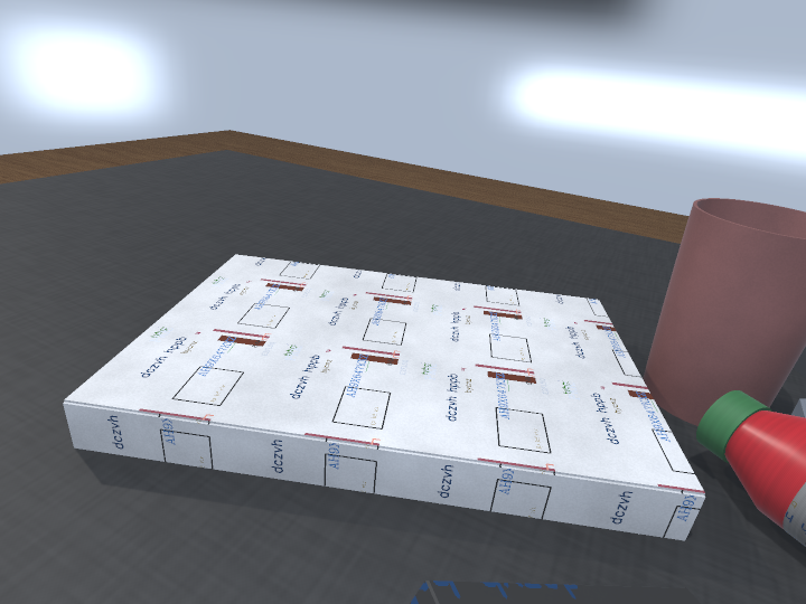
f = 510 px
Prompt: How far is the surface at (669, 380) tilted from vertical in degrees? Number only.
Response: 3

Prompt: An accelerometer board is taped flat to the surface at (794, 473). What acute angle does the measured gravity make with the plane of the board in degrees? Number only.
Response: 26

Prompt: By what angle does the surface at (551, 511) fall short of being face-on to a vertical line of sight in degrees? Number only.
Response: 90

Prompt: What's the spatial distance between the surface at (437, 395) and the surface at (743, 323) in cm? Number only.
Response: 14.5

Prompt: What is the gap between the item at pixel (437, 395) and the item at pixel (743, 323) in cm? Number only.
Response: 1.5

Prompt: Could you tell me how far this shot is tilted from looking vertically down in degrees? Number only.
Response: 64

